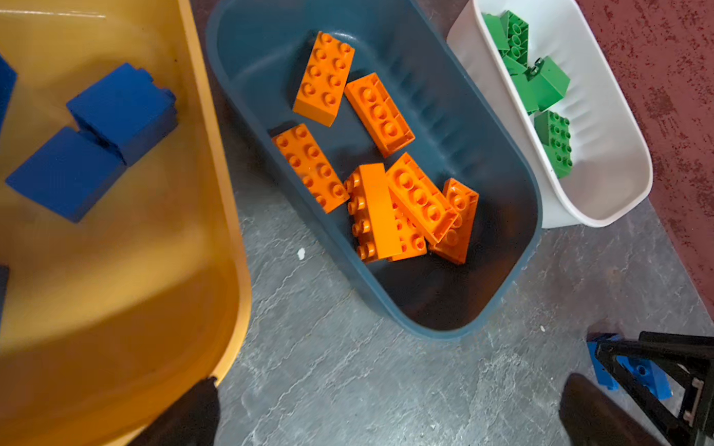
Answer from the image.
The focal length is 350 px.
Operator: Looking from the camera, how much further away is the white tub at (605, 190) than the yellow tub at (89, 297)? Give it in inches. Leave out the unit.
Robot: 5.8
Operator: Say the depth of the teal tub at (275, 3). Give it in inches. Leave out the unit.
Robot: 9.1
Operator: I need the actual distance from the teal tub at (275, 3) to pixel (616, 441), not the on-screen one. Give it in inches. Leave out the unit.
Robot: 10.4
